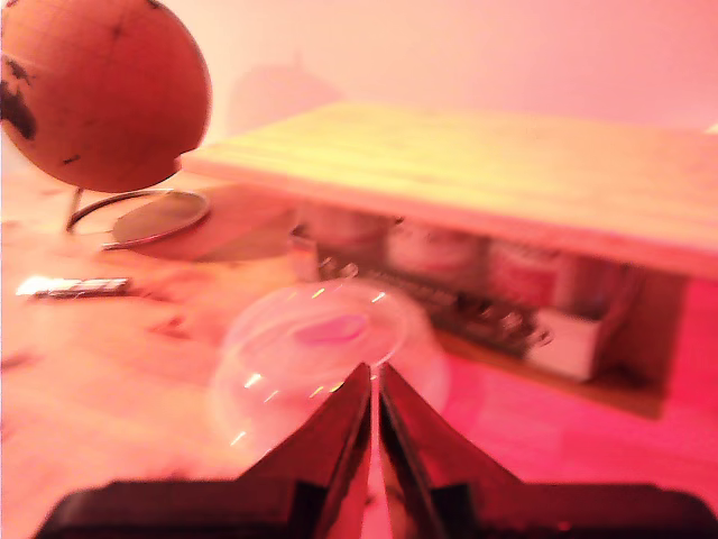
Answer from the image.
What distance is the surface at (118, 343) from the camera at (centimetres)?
I'd estimate 48.7 cm.
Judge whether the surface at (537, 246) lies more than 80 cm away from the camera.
no
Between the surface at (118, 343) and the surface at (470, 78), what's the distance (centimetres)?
Around 57.3 cm.
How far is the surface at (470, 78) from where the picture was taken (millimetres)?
735 mm.
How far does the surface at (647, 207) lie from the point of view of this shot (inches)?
That's 14.5 in.
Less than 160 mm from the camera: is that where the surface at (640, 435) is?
no
